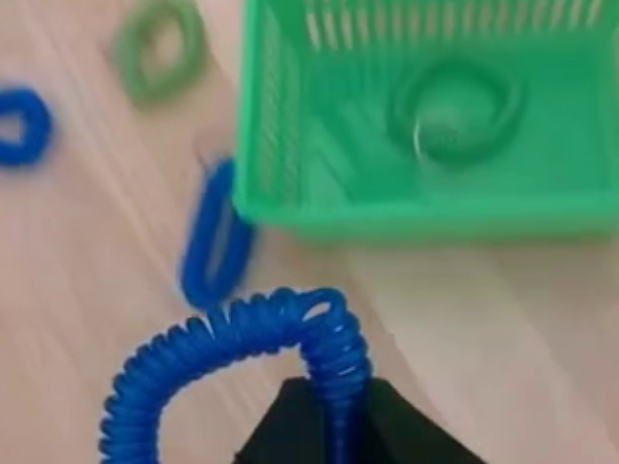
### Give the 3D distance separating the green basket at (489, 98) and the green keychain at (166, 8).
6.2in

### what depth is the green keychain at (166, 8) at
11.9in

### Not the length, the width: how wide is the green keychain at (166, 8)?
1.8in

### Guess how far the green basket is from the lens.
10.2in

